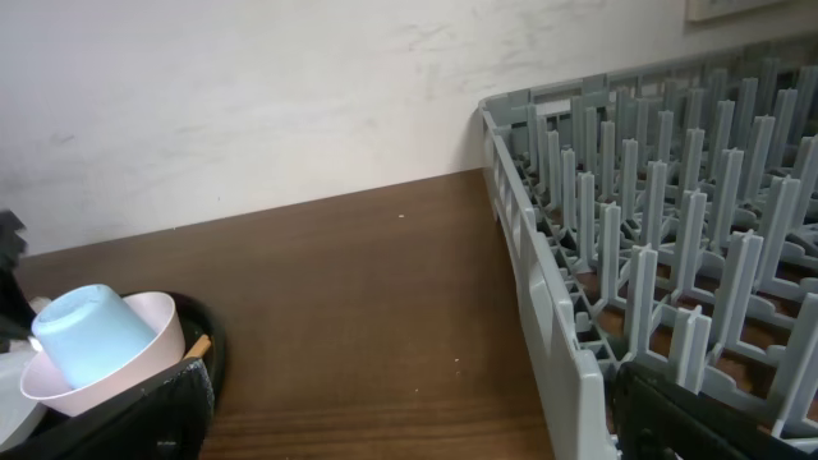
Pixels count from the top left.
Going 0.08 m along the direction the fingers point: short of the cup located at (90, 330) still? True or false?
=> True.
Going 0.2 m along the direction the fingers point: short of the bowl located at (46, 389) still? True or false?
=> False.
Could you work out how far sideways the hand has to go to line up with the cup located at (90, 330) in metres?
=> 0.249 m left.
How should I move — left/right, up/down — so the gripper aims at the bowl located at (46, 389) in metres?
=> 0.284 m left, 0.179 m down.
